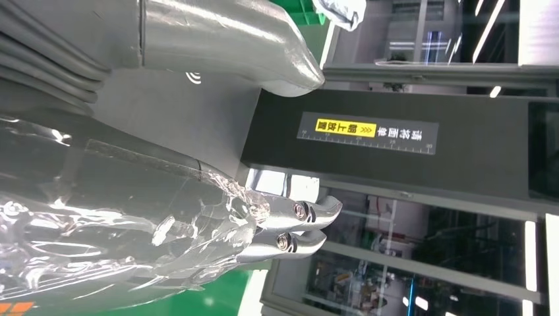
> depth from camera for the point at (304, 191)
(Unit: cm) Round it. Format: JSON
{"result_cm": 66}
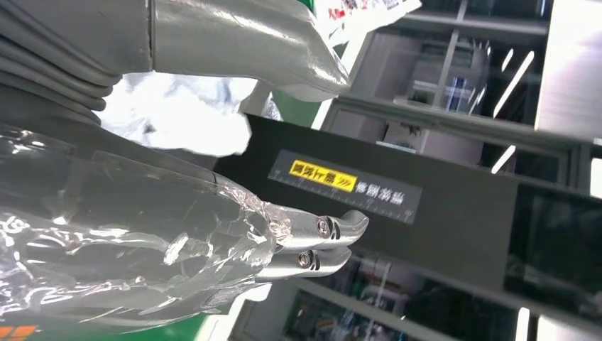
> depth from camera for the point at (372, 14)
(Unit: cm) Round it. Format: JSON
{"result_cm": 63}
